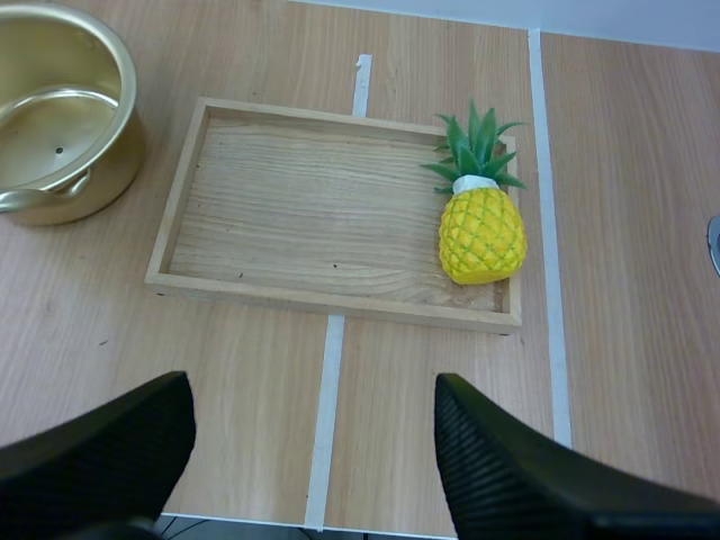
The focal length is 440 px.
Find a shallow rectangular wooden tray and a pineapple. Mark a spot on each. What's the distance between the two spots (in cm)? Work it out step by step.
Shallow rectangular wooden tray: at (308, 210), depth: about 33.8 cm
Pineapple: at (484, 242), depth: about 27.6 cm
Difference across the image: about 12.2 cm
Depth difference = 33.8 - 27.6 = 6.2 cm
Distance = sqrt(difference across the image^2 + depth difference^2) = sqrt(12.2^2 + 6.2^2) = 13.7 cm
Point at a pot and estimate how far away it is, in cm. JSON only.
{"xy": [71, 129], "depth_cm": 34.7}
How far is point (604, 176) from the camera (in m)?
0.38
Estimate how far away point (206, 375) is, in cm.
30.0
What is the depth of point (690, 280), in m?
0.35
